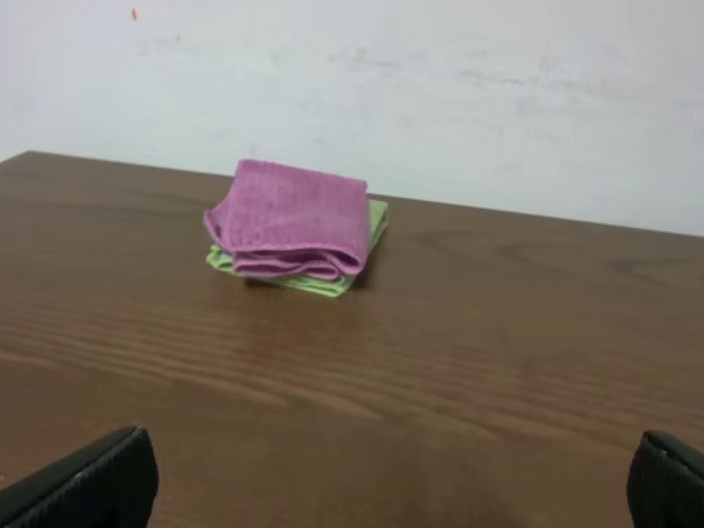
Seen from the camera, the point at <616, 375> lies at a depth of 0.360m.
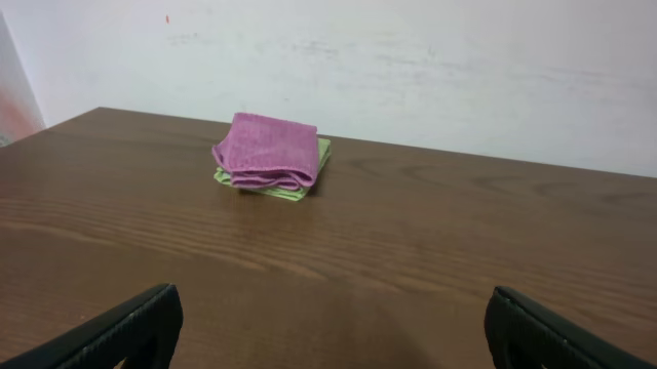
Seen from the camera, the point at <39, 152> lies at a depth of 0.500m.
